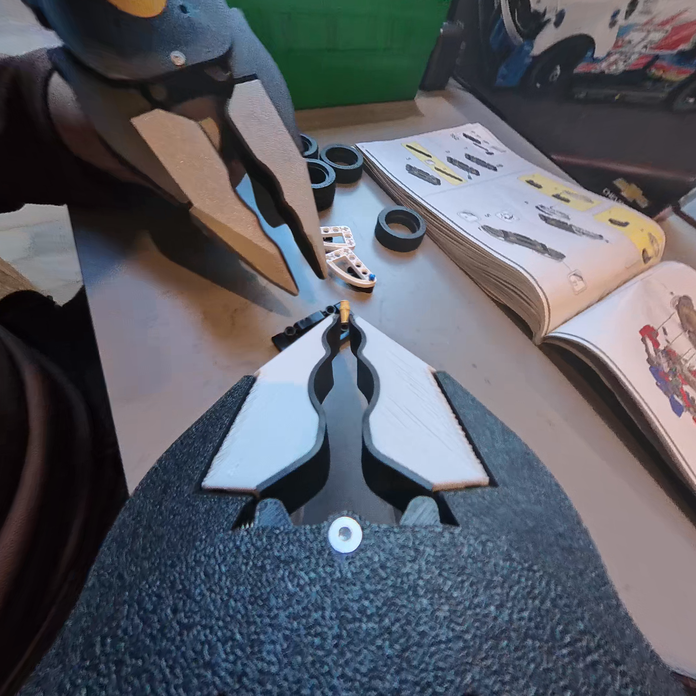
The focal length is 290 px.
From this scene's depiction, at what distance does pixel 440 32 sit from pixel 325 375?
0.489 meters

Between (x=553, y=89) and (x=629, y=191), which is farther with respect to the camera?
(x=553, y=89)

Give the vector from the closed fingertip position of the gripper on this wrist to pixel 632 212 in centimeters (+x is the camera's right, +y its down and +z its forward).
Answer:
(27.2, -11.5, 12.6)

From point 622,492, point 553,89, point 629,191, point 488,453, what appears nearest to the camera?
point 488,453

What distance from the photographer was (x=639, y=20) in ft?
0.874

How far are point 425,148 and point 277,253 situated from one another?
0.266 metres

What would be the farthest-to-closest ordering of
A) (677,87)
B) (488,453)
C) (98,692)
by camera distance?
1. (677,87)
2. (488,453)
3. (98,692)

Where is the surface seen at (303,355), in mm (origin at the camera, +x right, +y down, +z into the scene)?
(-16, 3, 106)

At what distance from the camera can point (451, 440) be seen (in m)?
0.074

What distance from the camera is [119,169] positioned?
0.181 meters

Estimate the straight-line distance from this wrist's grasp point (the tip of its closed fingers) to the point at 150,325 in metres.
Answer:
0.128

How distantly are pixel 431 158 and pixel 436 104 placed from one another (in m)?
0.159

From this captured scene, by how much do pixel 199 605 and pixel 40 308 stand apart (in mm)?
381

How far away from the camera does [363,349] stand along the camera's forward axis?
0.355 feet

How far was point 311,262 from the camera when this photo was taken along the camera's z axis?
0.564 feet

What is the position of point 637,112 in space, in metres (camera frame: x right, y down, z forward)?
(0.284, -0.231, 0.286)

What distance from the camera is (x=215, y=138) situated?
164mm

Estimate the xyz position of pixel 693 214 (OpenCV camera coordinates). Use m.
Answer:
(0.414, -0.161, 0.350)

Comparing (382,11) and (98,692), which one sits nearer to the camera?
(98,692)

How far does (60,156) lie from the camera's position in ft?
0.627

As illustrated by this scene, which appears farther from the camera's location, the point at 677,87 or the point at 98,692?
the point at 677,87

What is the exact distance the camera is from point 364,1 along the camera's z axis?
27.6 centimetres

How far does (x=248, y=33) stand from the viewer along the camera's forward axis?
0.147m

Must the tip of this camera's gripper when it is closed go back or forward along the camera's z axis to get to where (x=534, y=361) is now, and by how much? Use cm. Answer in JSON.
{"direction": "forward", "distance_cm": 6.1}

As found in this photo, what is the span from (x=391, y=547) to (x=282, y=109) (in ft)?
0.640

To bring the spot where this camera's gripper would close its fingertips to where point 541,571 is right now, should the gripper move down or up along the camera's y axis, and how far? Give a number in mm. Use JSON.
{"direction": "down", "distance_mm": 53}

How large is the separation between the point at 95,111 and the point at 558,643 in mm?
210
